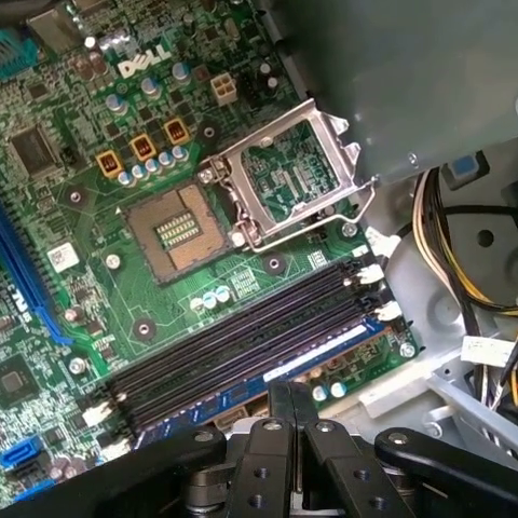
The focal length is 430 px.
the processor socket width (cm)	3.9
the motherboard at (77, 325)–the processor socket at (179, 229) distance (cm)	7.1
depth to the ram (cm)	19.4
